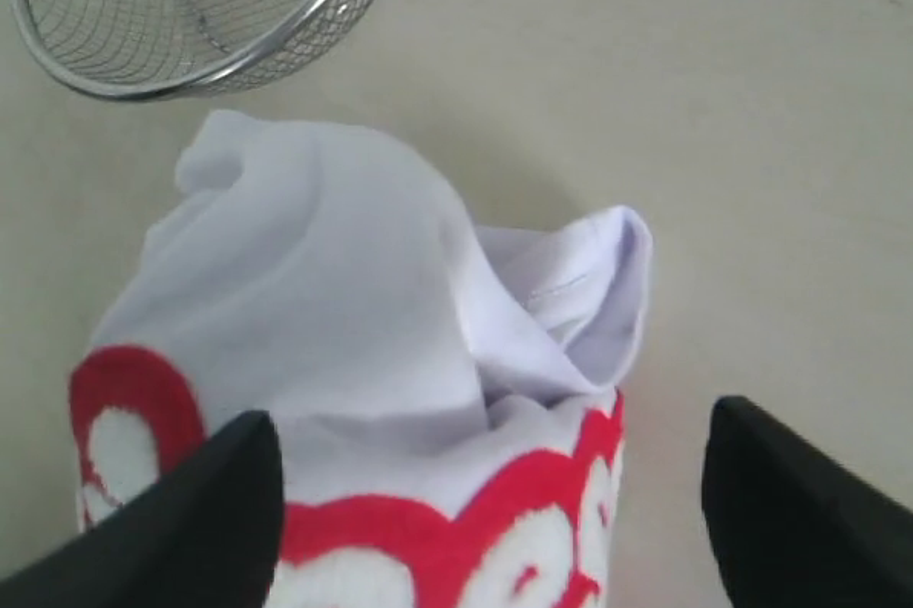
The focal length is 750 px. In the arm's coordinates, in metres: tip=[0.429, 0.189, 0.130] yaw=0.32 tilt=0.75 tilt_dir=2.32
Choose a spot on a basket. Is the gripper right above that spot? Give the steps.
Basket: pixel (198, 14)
Where the gripper would land: (636, 489)
Error right in the image ≈ -0.207 m
Error up in the image ≈ 0.227 m
Image right, in the arm's axes = (cos(yaw), sin(yaw)) = (cos(0.32), sin(0.32)) = (0.949, 0.315)
Image up, in the arm's axes = (-sin(yaw), cos(yaw)) = (-0.315, 0.949)
Move = error right × image right + error up × image up = -0.207 × (0.949, 0.315) + 0.227 × (-0.315, 0.949) = (-0.268, 0.150) m
Target = tip + move = (0.429, 0.189) + (-0.268, 0.150) = (0.161, 0.339) m
Length of the move = √((-0.268)² + 0.150²) = 0.307 m
Lined up (within 0.02 m)? 0.307 ≥ 0.02, so no
